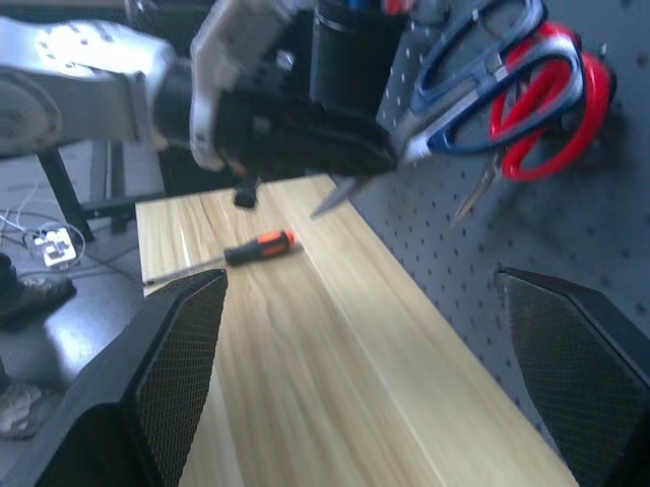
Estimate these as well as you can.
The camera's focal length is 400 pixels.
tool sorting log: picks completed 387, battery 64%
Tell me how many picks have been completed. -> 387 picks.
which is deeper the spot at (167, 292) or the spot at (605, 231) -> spot at (605, 231)
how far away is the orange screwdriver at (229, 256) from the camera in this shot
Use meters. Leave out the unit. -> 0.46
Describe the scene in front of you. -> A robot arm reaches over a light wooden work surface beside a dark pegboard, where scissors with blue and red handles can be seen. A screwdriver with a black and orange handle lies on the wood. Cables and a white power strip or adapter are on the dark floor in the background.
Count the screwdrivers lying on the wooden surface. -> There is one screwdriver on the wooden surface.
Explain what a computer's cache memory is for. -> Cache memory keeps frequently used data close to the processor so it can be accessed faster.
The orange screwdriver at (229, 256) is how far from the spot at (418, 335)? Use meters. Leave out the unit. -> 0.22
